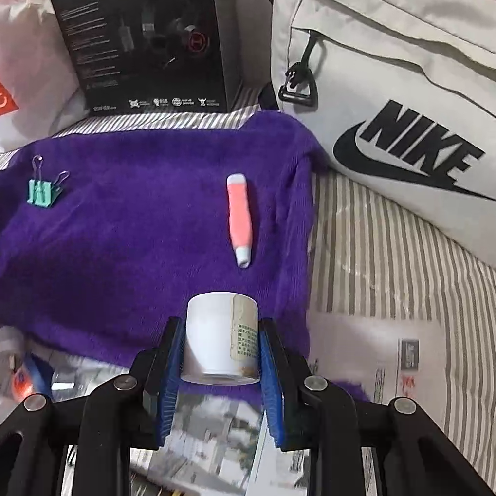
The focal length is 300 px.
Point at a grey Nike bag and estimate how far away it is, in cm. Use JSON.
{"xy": [432, 95], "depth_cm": 15.2}
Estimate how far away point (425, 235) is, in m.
0.216
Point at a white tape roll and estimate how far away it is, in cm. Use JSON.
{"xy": [221, 326], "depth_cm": 10.4}
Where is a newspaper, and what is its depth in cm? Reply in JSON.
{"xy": [248, 488], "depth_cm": 13.2}
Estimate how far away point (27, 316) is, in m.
0.171
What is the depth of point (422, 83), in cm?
15.4
